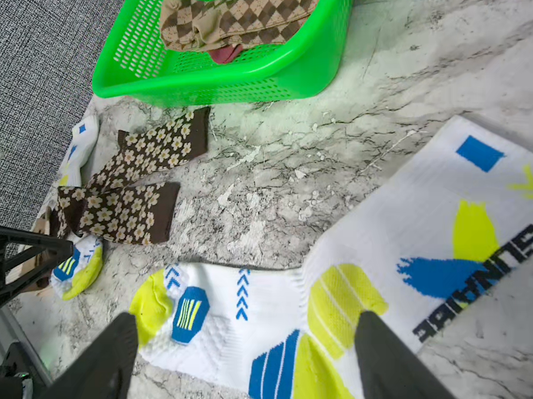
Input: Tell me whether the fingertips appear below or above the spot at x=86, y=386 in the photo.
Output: above
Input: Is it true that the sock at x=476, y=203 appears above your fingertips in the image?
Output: yes
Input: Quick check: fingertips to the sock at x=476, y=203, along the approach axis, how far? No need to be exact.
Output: 0.11 m
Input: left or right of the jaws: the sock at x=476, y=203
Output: right
